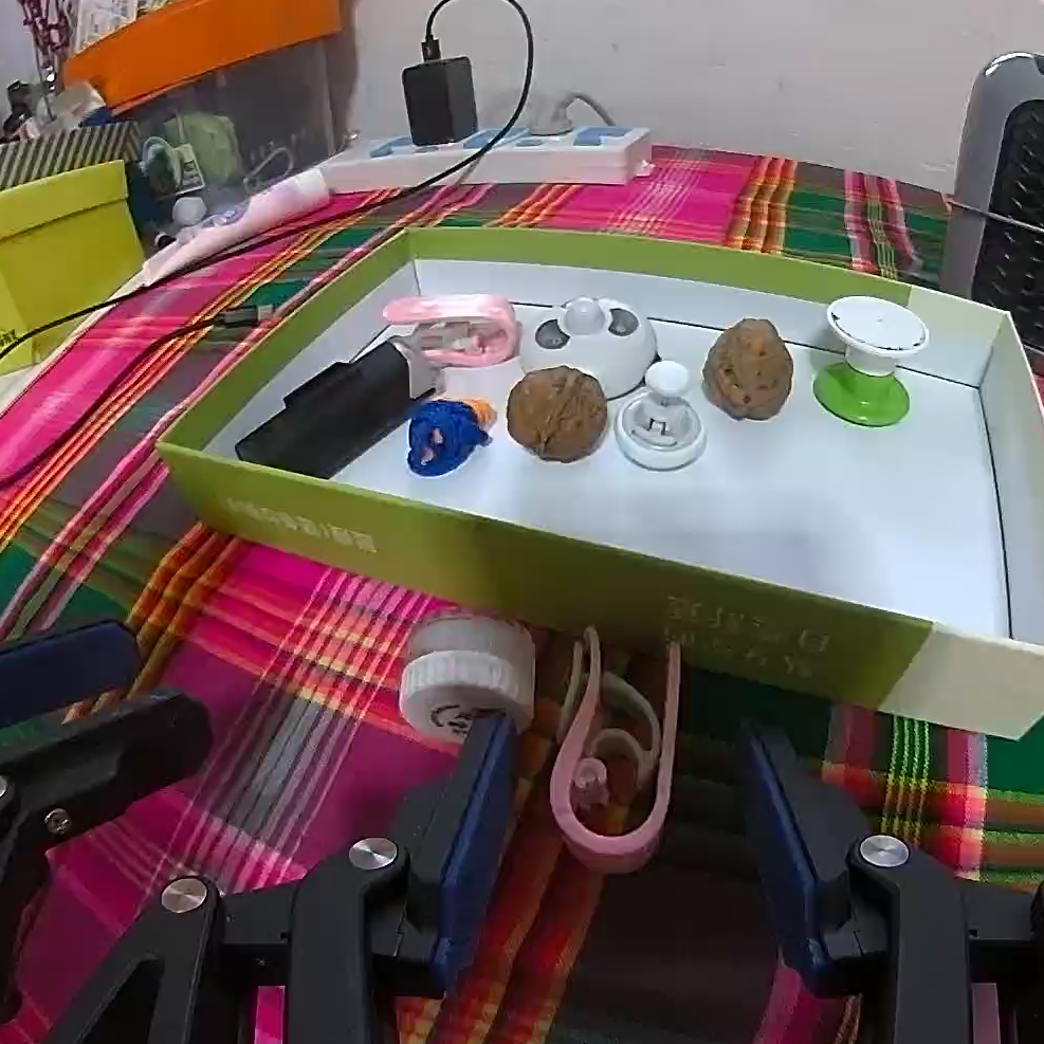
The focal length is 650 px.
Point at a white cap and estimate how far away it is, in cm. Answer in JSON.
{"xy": [468, 675], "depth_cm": 11.6}
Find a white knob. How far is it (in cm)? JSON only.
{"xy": [661, 422], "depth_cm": 17.3}
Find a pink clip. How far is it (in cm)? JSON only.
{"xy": [455, 329], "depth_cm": 21.0}
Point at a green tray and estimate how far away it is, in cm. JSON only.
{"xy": [518, 566], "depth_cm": 13.3}
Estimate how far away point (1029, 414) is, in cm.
15.7
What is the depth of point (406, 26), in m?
0.440
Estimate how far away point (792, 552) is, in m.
0.164
